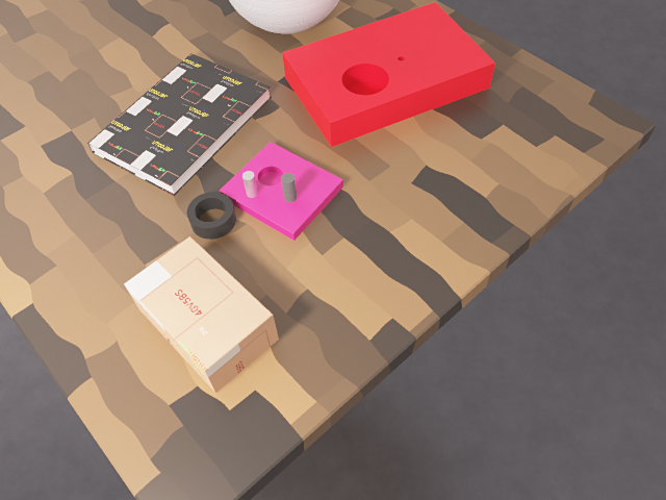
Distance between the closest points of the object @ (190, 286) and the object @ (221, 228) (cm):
3.1
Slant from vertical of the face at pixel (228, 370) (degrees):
0
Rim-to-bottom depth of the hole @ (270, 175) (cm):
0.9
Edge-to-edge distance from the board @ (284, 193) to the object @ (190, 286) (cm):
7.7
